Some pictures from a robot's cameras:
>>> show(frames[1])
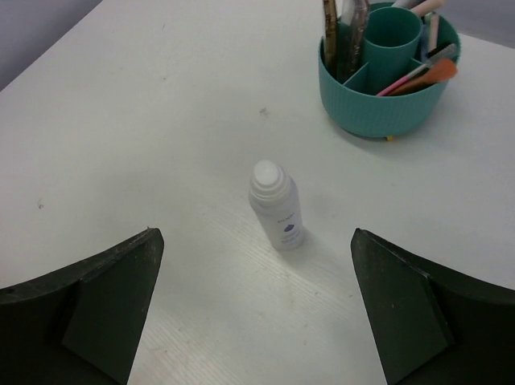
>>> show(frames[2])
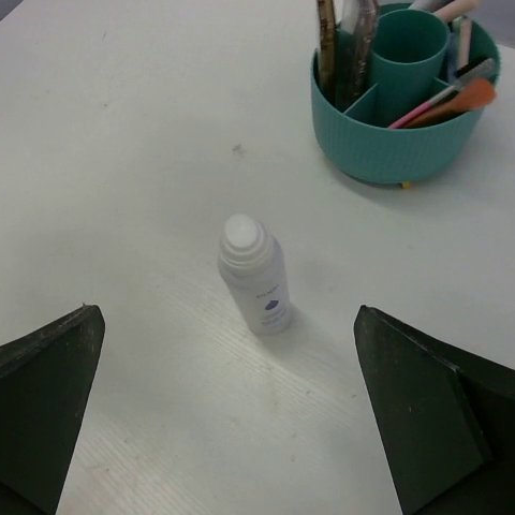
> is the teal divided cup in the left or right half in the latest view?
Right
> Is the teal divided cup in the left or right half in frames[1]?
Right
